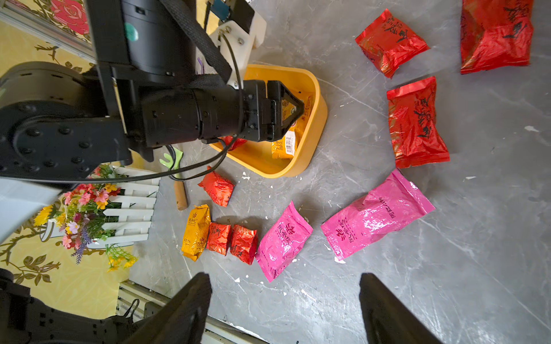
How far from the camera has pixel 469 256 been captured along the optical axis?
0.698 feet

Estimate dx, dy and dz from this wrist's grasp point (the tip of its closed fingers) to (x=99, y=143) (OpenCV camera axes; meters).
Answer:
(-0.148, -0.073, 0.061)

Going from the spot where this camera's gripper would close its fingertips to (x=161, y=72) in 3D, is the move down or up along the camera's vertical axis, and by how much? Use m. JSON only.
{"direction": "up", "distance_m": 0.127}

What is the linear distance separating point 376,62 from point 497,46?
0.403 ft

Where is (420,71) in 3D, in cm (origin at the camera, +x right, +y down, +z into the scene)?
(19.1, -13.1, 26.7)

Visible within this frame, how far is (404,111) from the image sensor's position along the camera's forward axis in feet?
0.801

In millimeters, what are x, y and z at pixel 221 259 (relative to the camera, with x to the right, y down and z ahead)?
(-131, 176, 420)

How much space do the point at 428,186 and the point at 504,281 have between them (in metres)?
0.108

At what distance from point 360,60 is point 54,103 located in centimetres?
36.3

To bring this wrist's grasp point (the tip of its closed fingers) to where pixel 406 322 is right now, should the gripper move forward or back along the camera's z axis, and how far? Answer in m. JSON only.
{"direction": "back", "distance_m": 0.031}

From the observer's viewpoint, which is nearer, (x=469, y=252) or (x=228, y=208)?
(x=469, y=252)

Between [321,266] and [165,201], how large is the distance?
1.662ft

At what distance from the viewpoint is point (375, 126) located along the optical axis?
287 millimetres

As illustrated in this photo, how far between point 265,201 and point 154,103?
248 millimetres

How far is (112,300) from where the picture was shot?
0.658 meters

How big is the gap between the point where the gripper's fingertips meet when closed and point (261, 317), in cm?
31.5

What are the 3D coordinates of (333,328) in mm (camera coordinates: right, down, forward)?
(74, 208, 277)

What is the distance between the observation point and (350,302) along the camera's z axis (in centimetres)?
27.0

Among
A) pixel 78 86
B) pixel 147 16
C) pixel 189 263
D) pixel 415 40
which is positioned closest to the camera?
pixel 147 16

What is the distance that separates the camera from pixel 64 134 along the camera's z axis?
14.4 centimetres

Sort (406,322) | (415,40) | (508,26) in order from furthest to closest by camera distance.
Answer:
(415,40), (508,26), (406,322)

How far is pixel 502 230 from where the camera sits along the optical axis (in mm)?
202

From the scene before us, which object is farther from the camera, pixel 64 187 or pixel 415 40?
pixel 415 40

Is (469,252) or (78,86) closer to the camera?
(78,86)

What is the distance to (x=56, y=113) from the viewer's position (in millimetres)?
139

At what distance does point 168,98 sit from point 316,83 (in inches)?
7.47

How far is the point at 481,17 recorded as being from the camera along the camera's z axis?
0.213 metres
